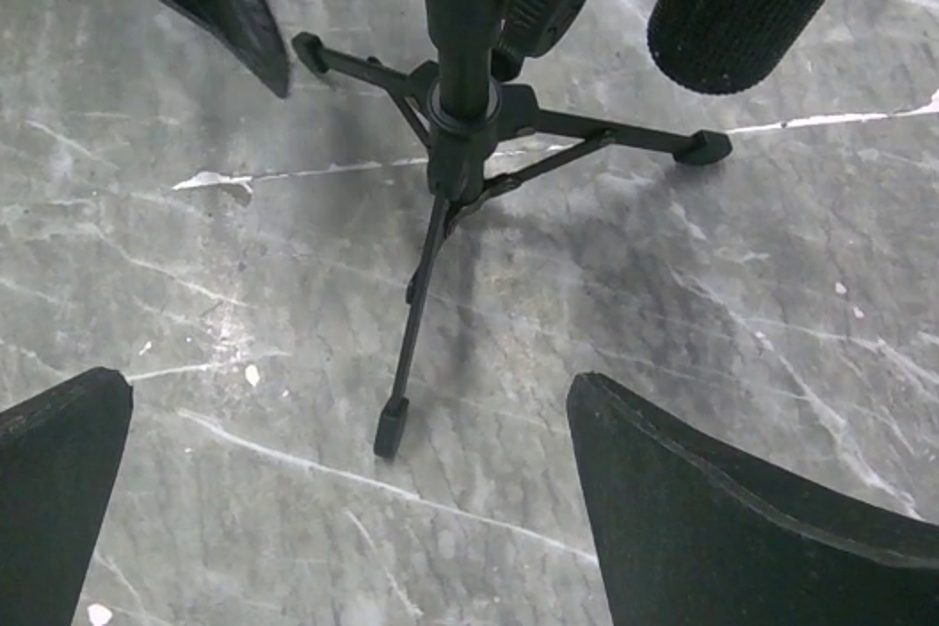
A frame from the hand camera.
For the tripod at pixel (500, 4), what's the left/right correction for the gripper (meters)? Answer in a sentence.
Centering the tool tip on the tripod at pixel (500, 4) calls for a sideways translation of 0.034 meters right.
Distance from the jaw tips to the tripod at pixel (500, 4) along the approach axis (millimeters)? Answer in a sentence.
Depth-wise, along the approach, the tripod at pixel (500, 4) lies in front of the fingers by 78 millimeters.
